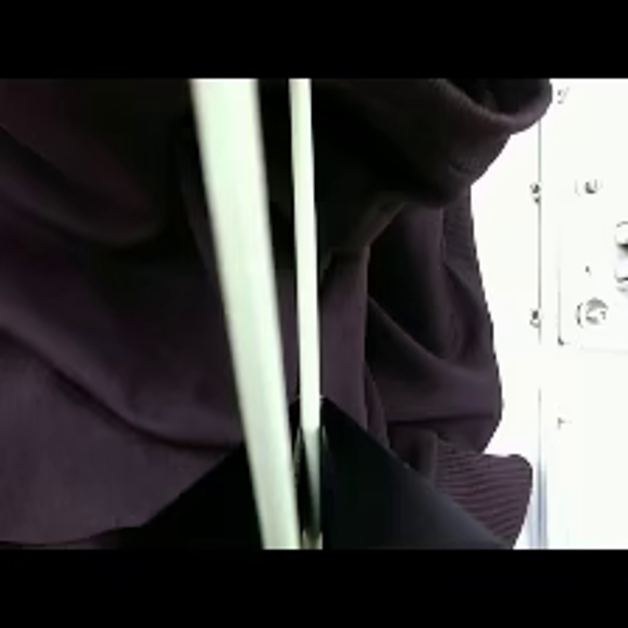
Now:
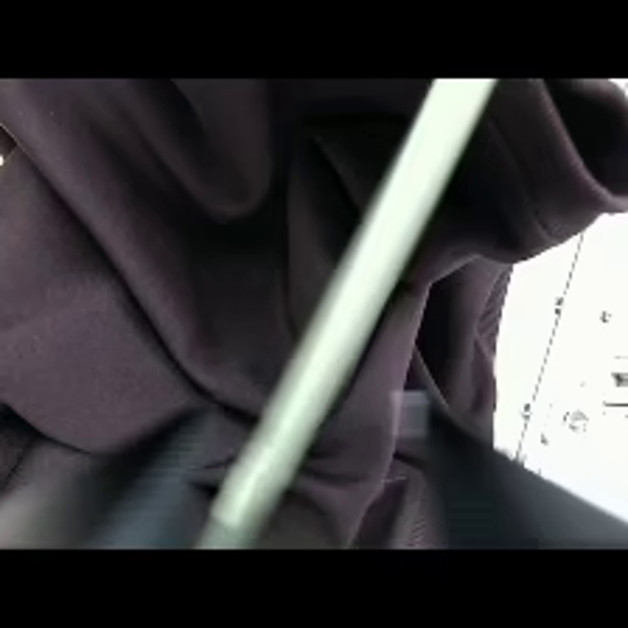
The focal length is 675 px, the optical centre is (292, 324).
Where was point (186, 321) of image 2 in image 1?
[121, 377]
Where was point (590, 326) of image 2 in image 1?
[577, 203]
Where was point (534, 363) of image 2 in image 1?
[526, 266]
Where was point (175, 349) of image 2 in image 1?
[118, 410]
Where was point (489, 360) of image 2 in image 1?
[470, 285]
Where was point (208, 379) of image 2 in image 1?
[163, 428]
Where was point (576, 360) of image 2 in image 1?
[572, 245]
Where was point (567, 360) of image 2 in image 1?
[562, 249]
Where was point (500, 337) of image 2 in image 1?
[479, 254]
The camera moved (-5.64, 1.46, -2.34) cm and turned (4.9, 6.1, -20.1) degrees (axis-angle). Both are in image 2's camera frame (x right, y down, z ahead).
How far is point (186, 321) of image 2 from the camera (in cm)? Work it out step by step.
Same point in image 1: (121, 377)
Lens distortion: small
Corrected for the turn = (121, 377) rotated by (-4.9, -6.1, 20.1) degrees = (24, 360)
Shift in x = 24 - 186 = -162 px
Pixels from centre = 24 - 292 = -268 px
Depth = (focal length * move right - pixels from centre * move ahead) / shift = (675 * (-5.64) - (-268) * (-2.34)) / (-162) = (-3807 - 627.12) / (-162) = -4434.12 / (-162) = 27.4 cm
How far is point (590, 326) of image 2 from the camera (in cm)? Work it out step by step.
Same point in image 1: (577, 203)
Lens distortion: small
Corrected for the turn = (577, 203) rotated by (-4.9, -6.1, 20.1) degrees = (509, 352)
Shift in x = 509 - 590 = -81 px
Pixels from centre = 509 - 292 = 217 px
Depth = (focal length * move right - pixels from centre * move ahead) / shift = (675 * (-5.64) - 217 * (-2.34)) / (-81) = (-3807 - (-507.78)) / (-81) = -3299.22 / (-81) = 40.7 cm
